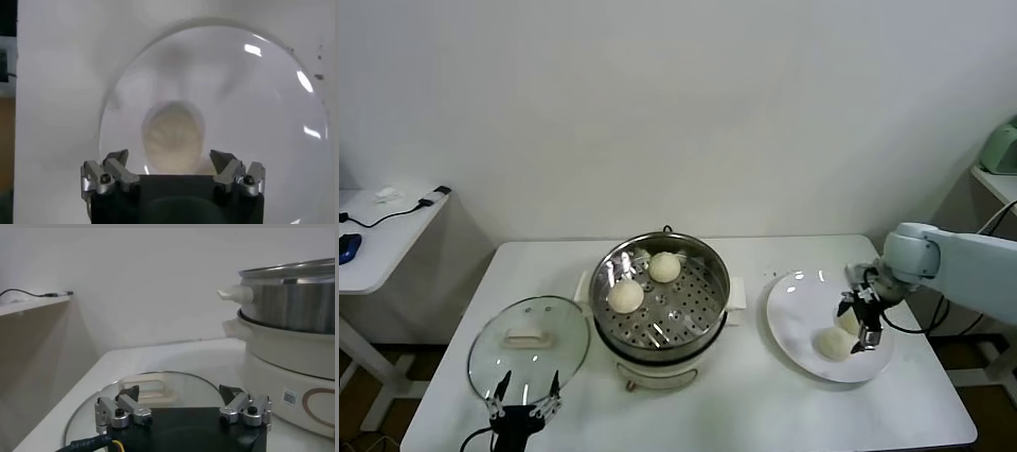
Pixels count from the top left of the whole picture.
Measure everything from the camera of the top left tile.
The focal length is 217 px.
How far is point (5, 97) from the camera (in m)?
0.775
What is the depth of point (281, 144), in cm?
31.3
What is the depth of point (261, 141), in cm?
31.3
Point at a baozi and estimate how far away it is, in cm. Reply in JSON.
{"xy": [173, 137], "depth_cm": 30.6}
